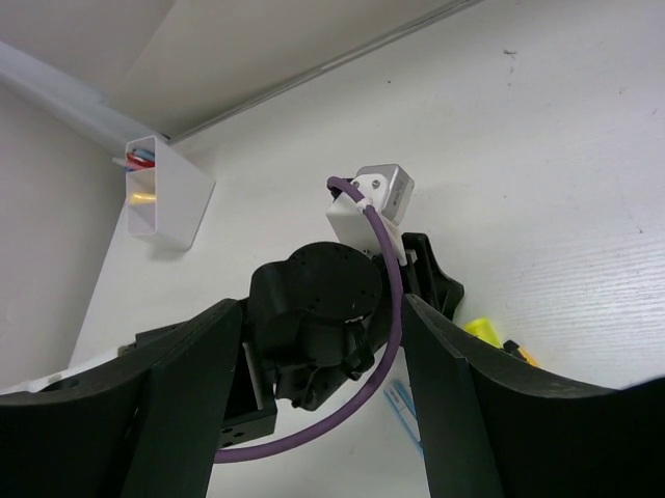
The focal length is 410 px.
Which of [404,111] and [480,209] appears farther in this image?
[404,111]

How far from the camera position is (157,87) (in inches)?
33.56

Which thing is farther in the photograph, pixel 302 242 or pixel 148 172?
pixel 148 172

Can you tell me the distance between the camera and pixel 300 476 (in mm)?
434

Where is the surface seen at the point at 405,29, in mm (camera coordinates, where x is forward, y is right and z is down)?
(629, 110, -344)

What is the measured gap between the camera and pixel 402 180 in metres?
0.309

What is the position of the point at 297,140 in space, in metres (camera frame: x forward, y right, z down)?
(0.666, -0.060, -0.181)

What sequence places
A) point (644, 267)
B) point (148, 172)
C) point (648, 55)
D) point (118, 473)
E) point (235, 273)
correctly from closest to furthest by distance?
point (118, 473)
point (644, 267)
point (648, 55)
point (235, 273)
point (148, 172)

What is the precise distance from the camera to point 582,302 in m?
0.354

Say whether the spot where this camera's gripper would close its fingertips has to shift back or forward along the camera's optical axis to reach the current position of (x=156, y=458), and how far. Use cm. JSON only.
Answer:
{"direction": "back", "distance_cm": 7.0}

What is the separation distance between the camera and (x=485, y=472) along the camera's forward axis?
0.067 meters

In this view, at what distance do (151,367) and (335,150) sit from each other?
0.552 m

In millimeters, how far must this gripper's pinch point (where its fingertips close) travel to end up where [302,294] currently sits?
71

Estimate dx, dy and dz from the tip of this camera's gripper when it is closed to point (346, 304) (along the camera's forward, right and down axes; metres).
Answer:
(0.072, 0.012, 0.009)

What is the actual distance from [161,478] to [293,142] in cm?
62.9

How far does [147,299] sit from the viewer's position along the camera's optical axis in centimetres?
72.5

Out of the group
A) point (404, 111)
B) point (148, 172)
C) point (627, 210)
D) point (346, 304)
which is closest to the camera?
point (346, 304)

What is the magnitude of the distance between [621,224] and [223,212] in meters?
0.560

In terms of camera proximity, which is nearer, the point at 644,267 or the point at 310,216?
the point at 644,267

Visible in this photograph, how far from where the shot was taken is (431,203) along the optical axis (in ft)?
1.571

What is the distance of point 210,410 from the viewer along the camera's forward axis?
112mm

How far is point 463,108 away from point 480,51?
0.090m

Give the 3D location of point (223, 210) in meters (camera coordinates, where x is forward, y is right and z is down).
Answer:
(0.701, -0.189, -0.072)

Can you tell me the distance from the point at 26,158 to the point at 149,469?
1.007 metres

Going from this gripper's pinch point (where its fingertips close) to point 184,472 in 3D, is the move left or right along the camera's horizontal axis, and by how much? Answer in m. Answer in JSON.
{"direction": "left", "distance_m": 0.029}

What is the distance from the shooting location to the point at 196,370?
0.335ft

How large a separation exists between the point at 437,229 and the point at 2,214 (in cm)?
82.5
